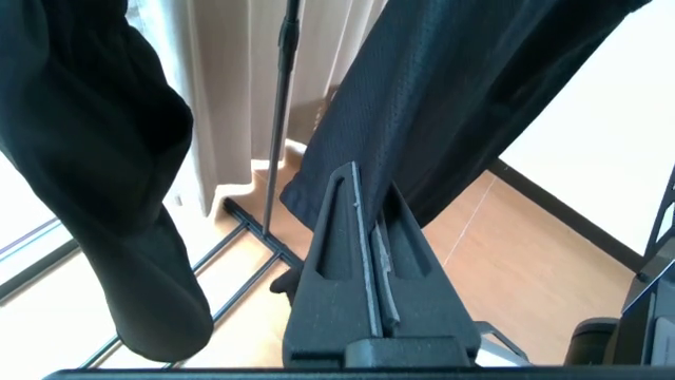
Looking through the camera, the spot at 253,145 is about 1279 millimeters away.
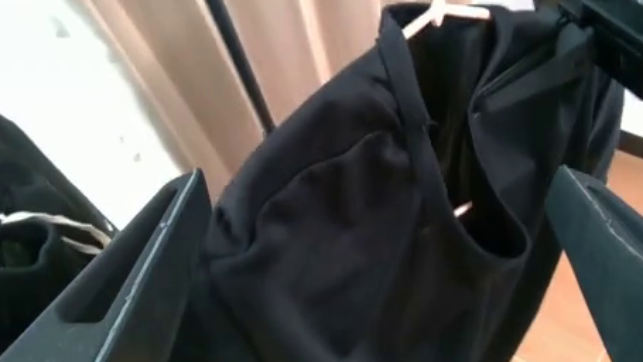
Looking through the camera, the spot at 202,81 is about 821 millimeters away.
